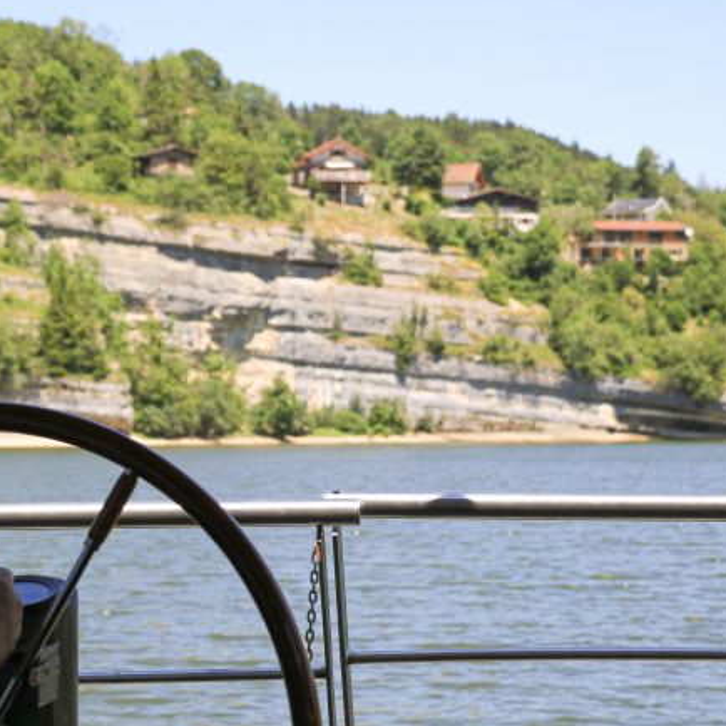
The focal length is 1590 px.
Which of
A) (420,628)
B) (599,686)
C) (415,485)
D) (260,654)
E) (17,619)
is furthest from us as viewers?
(415,485)

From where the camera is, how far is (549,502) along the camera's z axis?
2029 millimetres

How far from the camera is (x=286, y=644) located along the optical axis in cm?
116

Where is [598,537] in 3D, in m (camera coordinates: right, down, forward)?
(4.80, 3.57, 32.59)

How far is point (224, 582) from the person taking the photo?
2146 cm

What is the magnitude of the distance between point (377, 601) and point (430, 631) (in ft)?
10.8

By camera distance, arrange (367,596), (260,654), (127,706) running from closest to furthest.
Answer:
1. (127,706)
2. (260,654)
3. (367,596)

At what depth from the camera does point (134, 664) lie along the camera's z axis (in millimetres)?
13852

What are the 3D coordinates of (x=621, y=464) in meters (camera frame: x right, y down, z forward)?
(11.56, 4.53, 71.32)

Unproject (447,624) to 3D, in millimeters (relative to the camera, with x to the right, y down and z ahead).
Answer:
(904, 2806, 17051)

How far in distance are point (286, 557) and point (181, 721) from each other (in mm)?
18669

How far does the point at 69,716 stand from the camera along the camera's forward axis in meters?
1.56

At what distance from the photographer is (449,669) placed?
40.5ft

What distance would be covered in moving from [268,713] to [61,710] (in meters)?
8.53

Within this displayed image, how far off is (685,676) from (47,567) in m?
11.9

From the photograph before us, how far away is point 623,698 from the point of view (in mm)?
11175

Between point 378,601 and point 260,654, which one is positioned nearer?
point 260,654

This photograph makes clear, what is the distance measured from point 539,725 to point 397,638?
19.8 ft

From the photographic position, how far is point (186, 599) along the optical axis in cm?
1944

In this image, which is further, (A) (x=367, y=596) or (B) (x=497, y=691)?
(A) (x=367, y=596)

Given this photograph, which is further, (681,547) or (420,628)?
(681,547)

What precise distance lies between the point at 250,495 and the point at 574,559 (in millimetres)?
25430

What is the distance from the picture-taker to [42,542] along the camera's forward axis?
28.2 meters
